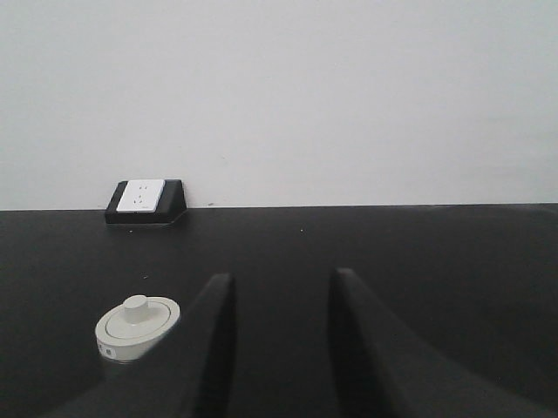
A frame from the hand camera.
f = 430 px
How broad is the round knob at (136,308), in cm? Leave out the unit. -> 2.3
